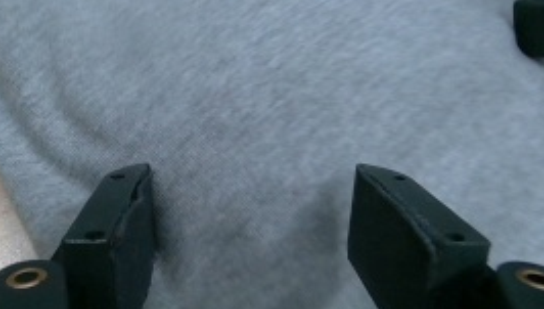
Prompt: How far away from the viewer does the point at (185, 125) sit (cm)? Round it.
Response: It's 10 cm away.

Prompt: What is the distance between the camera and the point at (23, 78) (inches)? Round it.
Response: Roughly 4 in from the viewpoint.

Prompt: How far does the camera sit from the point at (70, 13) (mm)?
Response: 110 mm.

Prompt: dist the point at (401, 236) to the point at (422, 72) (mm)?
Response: About 63 mm, straight-line.

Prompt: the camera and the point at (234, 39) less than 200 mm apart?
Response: yes

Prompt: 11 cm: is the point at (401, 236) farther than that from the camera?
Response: no

